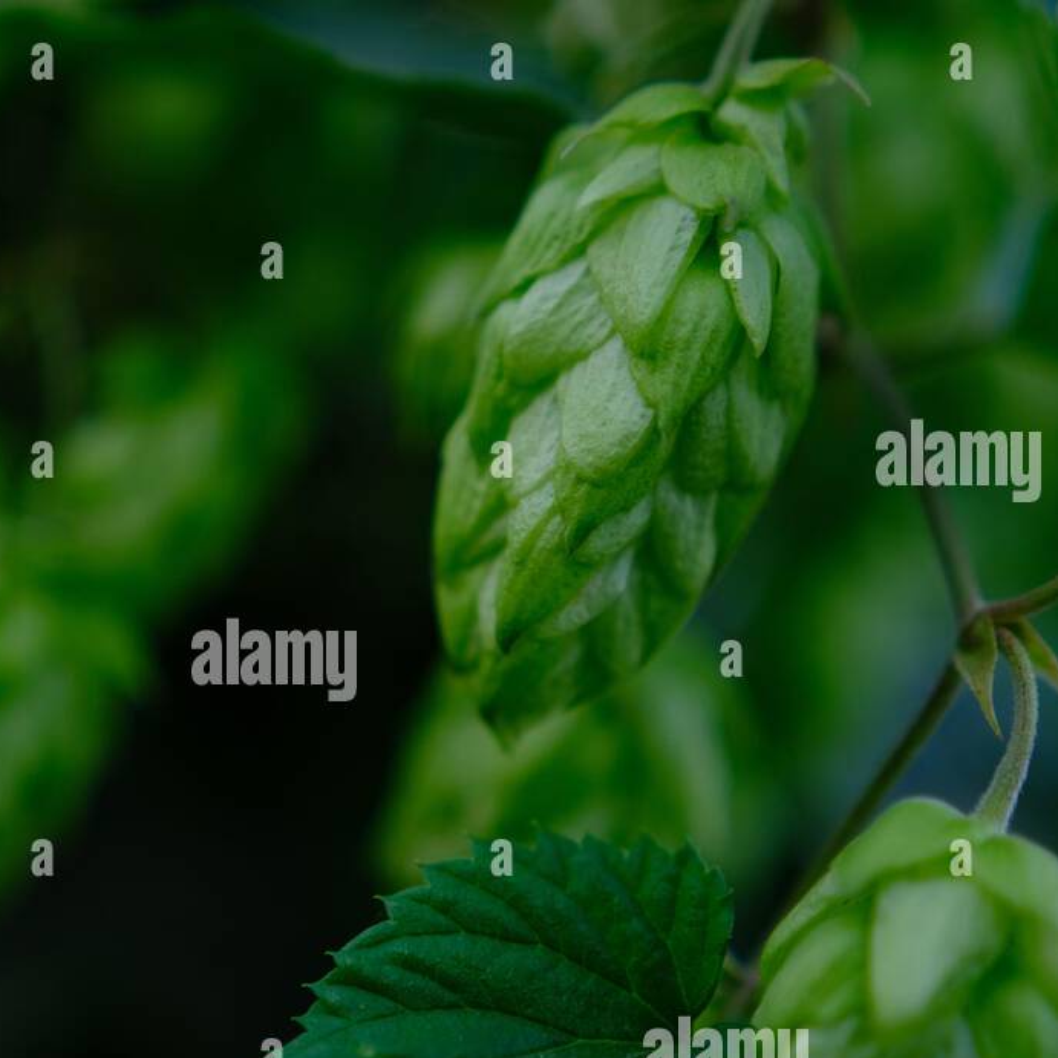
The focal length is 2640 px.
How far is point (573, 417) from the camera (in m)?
0.162
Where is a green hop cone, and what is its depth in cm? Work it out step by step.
Pixel: (625, 391)
Endpoints: (499, 732), (763, 62)
Span in the image = sqrt((763 - 499)^2 + (732 - 62)^2) = 720 px
Actual span ≈ 4.5 cm
Depth = focal length * actual span / span in the image = 2640 * 4.5 / 720 = 16.5 cm
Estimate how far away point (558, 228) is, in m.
0.169
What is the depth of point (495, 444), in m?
0.169
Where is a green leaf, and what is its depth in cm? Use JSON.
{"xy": [499, 988], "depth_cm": 16.5}
